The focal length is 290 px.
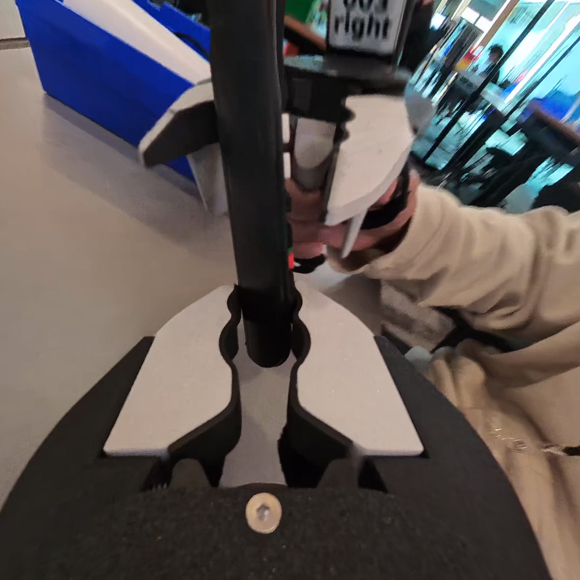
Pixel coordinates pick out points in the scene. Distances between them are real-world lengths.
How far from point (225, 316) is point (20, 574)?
0.07 metres

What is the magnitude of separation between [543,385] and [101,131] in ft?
1.88

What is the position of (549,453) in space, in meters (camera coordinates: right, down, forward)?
(0.231, 0.148, 0.274)

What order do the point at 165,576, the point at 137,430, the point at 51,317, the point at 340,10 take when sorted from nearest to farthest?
the point at 165,576 < the point at 137,430 < the point at 340,10 < the point at 51,317

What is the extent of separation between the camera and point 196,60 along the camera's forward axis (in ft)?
1.10

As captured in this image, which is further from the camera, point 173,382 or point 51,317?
point 51,317

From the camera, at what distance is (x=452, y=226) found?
0.29m

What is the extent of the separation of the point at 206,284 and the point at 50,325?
12.3cm

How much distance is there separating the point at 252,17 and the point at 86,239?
0.804ft

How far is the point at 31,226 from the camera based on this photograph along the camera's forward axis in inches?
9.17

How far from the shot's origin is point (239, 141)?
0.276ft

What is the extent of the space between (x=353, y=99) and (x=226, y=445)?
0.493 feet

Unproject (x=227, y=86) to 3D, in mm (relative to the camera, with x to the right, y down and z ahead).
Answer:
(-17, -53, 79)

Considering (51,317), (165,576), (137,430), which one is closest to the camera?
(165,576)

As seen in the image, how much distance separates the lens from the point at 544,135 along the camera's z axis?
6.822 feet

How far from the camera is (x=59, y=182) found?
277mm

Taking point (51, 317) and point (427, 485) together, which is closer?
point (427, 485)

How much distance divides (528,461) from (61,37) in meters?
0.61

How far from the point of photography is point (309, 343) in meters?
0.09

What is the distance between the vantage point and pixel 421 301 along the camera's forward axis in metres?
0.34

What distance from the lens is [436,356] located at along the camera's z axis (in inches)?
16.02

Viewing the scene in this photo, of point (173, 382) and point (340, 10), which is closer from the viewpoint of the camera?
point (173, 382)

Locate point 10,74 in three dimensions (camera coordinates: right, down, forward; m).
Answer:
(-0.345, -0.262, 0.352)
